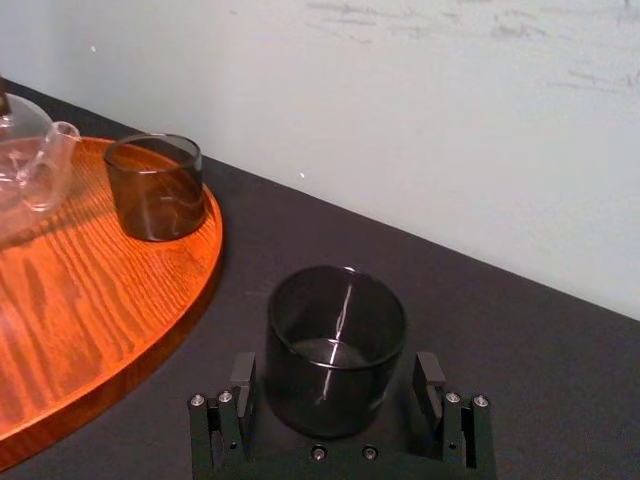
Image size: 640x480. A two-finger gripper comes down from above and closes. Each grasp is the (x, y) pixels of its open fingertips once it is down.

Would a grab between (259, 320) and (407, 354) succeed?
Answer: Yes

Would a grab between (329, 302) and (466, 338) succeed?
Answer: No

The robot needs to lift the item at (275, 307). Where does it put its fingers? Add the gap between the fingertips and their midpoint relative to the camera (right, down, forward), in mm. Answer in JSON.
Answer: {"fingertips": [[247, 330], [414, 369]], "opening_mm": 90, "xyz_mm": [4, 54, 207]}

